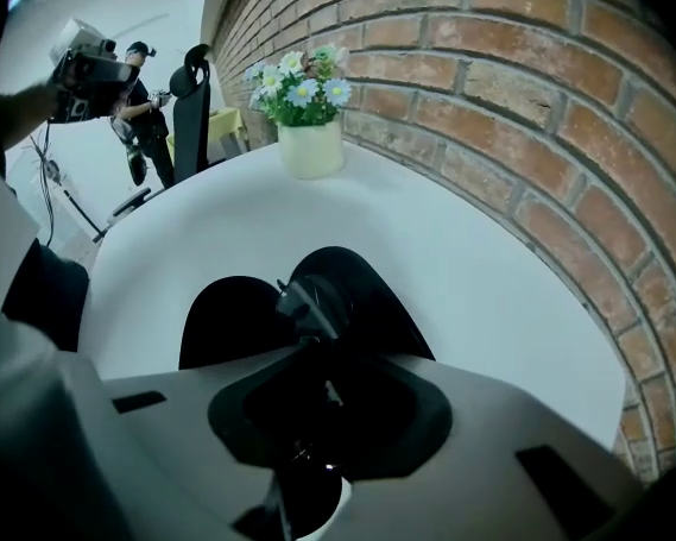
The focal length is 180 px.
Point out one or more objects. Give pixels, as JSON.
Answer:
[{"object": "open case", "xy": [364, 297]}, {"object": "glasses", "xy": [307, 300]}]

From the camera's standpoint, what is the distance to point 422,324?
0.465ft

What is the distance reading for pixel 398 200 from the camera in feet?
0.75

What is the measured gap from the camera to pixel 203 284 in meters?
0.16

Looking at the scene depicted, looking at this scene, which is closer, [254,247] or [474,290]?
[474,290]

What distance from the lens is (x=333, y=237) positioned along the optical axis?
19.4cm

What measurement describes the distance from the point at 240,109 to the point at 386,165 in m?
1.45

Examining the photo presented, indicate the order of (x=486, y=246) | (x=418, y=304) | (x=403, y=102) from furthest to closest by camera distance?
(x=403, y=102)
(x=486, y=246)
(x=418, y=304)

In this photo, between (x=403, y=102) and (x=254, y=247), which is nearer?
(x=254, y=247)

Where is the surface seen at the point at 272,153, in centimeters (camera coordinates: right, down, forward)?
(-14.1, -25.0, 32.9)

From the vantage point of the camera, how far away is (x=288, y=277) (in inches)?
6.57

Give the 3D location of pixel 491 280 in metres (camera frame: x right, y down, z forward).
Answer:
(0.163, 0.013, 0.160)

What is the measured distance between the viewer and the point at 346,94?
15.8 centimetres

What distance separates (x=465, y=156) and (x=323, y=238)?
8.93 inches

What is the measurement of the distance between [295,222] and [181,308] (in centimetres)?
15.8

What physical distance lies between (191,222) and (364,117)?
1.198 feet

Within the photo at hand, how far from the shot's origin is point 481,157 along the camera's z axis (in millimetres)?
174

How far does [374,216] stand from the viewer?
21.1cm
